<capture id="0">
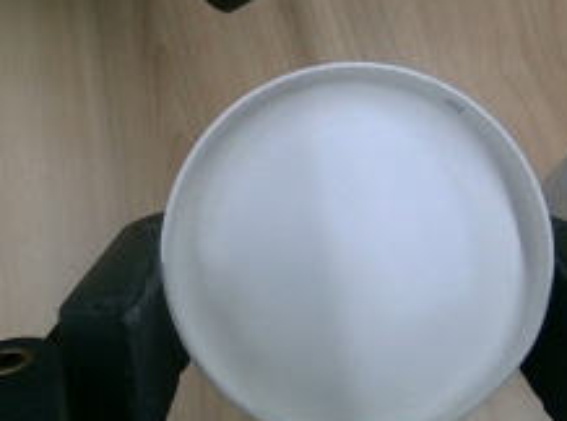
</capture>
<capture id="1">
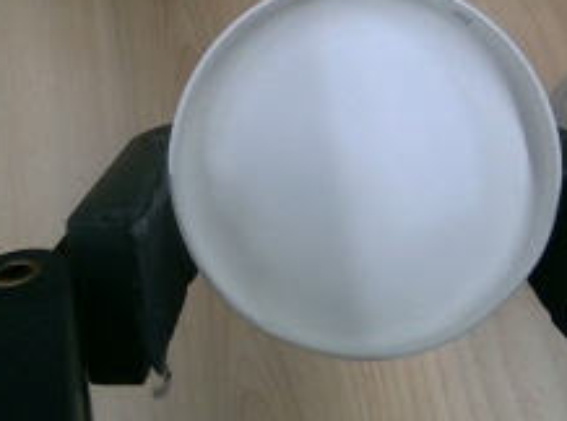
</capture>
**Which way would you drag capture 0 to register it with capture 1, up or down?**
up

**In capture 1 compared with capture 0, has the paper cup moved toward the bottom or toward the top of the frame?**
toward the top

